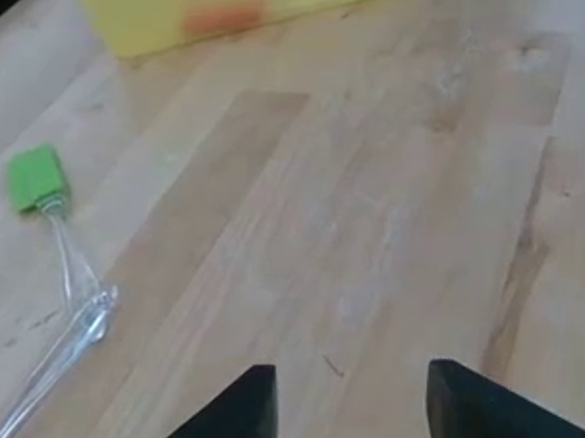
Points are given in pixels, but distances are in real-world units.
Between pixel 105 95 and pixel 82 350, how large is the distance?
0.223 m

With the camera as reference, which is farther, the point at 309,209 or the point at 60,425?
the point at 309,209

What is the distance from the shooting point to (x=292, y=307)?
0.918 feet

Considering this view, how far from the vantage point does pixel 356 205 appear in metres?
0.319

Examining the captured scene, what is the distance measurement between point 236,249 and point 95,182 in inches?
4.61

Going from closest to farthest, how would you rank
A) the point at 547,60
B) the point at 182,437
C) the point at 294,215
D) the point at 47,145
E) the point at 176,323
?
the point at 182,437 < the point at 176,323 < the point at 294,215 < the point at 547,60 < the point at 47,145

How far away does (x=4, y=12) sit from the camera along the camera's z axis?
60.1 cm

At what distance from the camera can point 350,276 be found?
0.286 m

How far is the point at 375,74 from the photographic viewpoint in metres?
0.400

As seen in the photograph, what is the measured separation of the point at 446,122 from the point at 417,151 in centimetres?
2.8

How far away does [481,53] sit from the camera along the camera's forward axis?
1.286ft

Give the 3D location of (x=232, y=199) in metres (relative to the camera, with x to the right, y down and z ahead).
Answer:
(-0.032, -0.010, 0.341)

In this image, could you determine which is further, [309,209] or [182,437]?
[309,209]

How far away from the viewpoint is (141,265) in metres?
0.319

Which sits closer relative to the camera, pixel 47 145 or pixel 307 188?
pixel 307 188

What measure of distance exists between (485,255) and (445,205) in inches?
1.46

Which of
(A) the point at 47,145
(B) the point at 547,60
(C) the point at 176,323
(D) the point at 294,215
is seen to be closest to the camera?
(C) the point at 176,323

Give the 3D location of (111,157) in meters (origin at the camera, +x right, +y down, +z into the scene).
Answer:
(-0.113, -0.038, 0.393)

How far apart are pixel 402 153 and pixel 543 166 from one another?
0.071 metres

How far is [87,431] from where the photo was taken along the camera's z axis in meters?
0.255

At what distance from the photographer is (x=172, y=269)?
313 millimetres

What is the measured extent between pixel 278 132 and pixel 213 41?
0.438 feet

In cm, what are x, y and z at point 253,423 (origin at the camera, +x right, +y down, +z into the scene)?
(-0.5, 2.7, 7.9)
